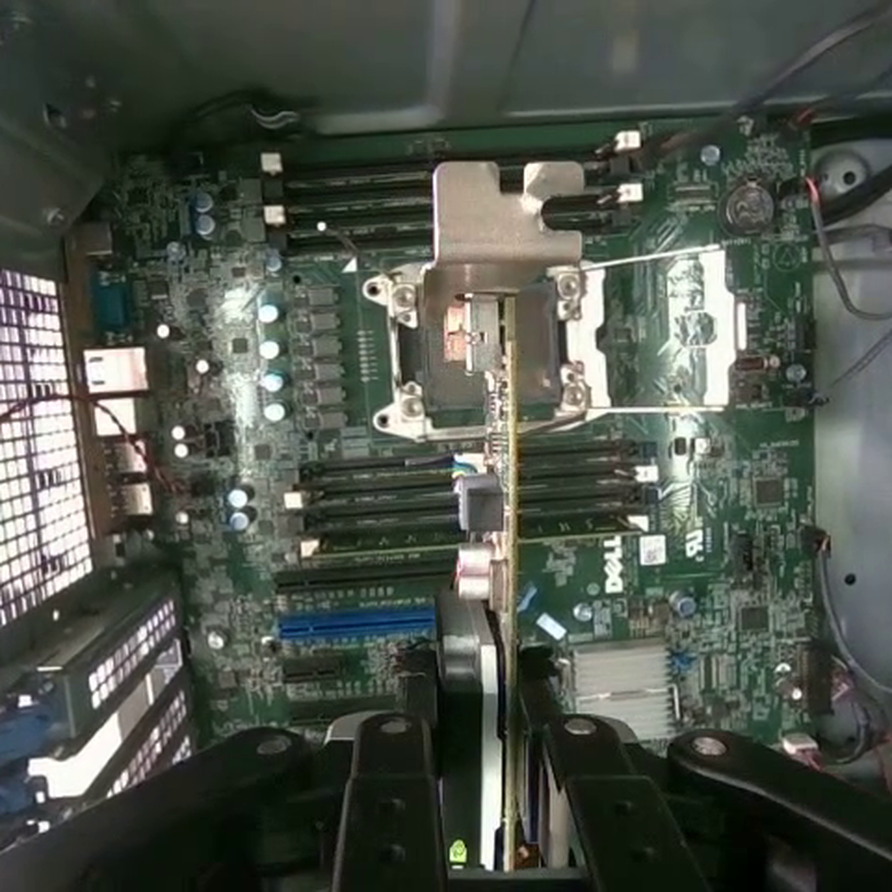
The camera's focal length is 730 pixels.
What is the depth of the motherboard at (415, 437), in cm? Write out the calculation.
Real span ≈ 30.0 cm
Endpoints: (115, 443), (812, 430)
Apparent span = √((812 − 115)² + (443 − 430)²) = 697 px
Distance = focal length × real span / apparent span = 730 × 30.0 / 697 = 31.4 cm
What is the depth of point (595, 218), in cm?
30.7
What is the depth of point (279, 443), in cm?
31.8
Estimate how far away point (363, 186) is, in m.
0.304
